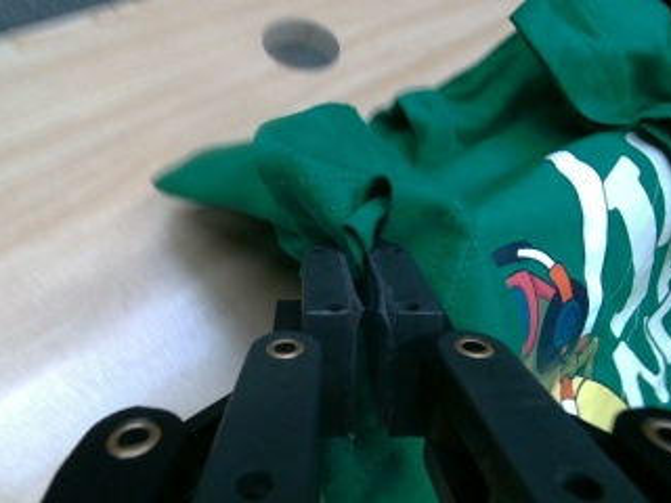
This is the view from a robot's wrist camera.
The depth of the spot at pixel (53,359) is 171mm.
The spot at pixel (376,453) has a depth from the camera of 95mm.
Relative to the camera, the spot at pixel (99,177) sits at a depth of 214mm.
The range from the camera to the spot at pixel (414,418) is 82mm.
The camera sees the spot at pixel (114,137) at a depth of 226mm.
